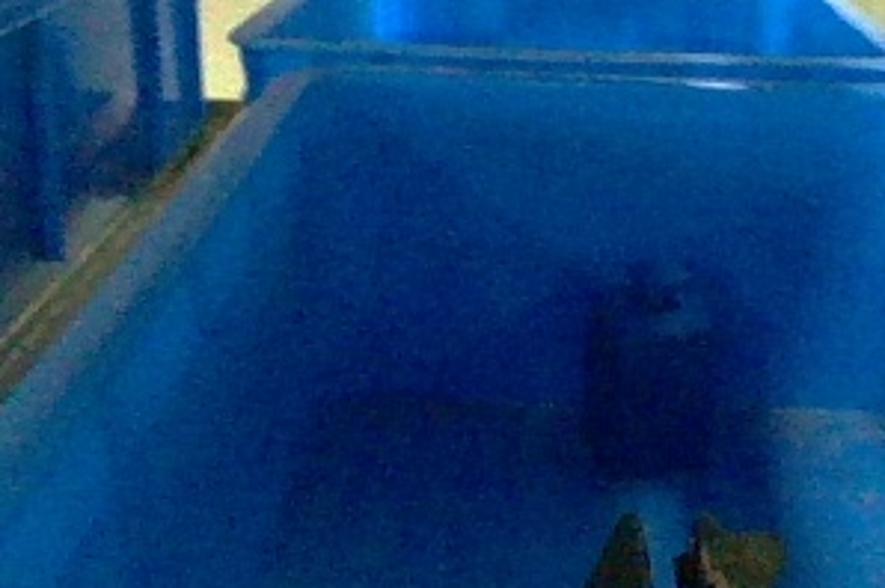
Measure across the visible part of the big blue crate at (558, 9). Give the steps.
Physical span ≈ 33.4 cm
Endpoints: (253, 16), (841, 3)
Span in pixels = √((841 − 253)² + (16 − 3)²) = 588 px
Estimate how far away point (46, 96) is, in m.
0.637
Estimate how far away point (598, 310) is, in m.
0.514
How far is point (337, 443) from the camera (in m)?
0.525
